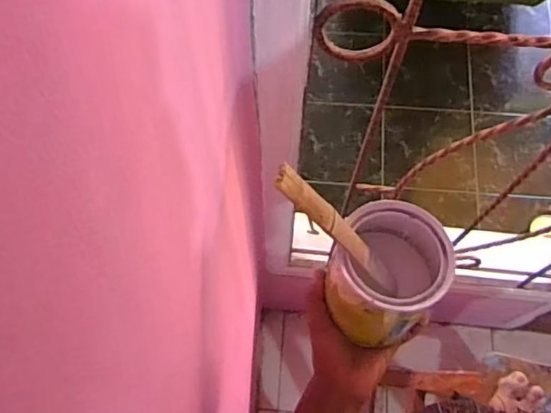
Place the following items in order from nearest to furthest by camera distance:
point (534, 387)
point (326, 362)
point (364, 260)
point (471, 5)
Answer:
point (364, 260) → point (326, 362) → point (534, 387) → point (471, 5)

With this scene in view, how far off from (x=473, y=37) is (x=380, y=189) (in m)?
0.362

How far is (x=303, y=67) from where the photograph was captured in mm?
550

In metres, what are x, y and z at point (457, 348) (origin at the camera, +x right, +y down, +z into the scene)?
(0.559, 0.435, 1.696)

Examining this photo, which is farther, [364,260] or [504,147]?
[504,147]

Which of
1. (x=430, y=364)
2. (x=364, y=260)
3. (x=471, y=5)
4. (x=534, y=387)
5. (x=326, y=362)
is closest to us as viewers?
(x=364, y=260)

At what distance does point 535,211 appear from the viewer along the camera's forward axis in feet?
5.892

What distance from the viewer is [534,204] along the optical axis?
1.799m

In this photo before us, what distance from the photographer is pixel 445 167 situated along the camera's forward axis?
1.800 m

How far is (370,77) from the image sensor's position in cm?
187.0

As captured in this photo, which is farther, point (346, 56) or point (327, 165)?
point (327, 165)

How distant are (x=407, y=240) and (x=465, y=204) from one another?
1.324 meters

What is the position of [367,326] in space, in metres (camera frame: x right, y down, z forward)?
(0.096, 0.124, 0.571)

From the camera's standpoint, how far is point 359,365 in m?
0.567

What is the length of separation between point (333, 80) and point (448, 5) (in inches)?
22.67

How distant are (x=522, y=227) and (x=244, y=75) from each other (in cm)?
147.6

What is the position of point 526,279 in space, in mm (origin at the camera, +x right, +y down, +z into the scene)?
(541, 158, 1196)

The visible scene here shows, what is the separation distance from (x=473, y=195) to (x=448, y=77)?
0.439 m

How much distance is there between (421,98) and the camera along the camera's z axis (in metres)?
1.932

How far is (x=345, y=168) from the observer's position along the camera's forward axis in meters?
1.934

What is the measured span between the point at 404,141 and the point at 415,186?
21.2 centimetres

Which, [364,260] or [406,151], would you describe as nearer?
[364,260]

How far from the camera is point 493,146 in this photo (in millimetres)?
1837
